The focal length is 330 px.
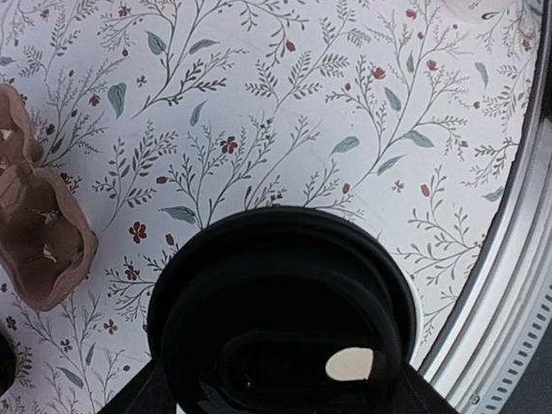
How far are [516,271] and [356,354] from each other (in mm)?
274

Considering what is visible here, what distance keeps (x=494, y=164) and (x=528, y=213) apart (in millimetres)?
65

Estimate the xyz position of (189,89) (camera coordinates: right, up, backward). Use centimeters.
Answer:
(-7.3, 10.0, -25.9)

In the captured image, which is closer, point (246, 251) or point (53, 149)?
point (246, 251)

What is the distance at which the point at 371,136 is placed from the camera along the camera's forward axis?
10.17 inches

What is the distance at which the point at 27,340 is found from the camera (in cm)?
25.6

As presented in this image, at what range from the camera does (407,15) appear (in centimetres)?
26.0

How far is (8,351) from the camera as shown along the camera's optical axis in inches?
9.76

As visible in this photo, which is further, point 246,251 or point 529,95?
point 529,95

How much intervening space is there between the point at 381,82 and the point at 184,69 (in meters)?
0.171

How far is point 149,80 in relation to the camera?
0.259 meters

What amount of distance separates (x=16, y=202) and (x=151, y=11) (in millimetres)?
213

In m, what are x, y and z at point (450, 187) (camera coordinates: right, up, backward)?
(0.153, 0.017, -0.258)

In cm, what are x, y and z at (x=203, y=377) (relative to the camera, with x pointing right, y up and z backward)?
(-2.1, -5.0, -8.6)

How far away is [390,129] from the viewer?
0.848ft

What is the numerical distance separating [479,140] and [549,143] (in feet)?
0.334

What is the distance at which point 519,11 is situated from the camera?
0.261 metres

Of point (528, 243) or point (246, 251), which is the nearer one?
point (246, 251)

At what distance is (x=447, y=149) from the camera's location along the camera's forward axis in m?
0.258

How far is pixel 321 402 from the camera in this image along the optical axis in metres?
0.085

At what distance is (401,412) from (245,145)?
0.727 feet
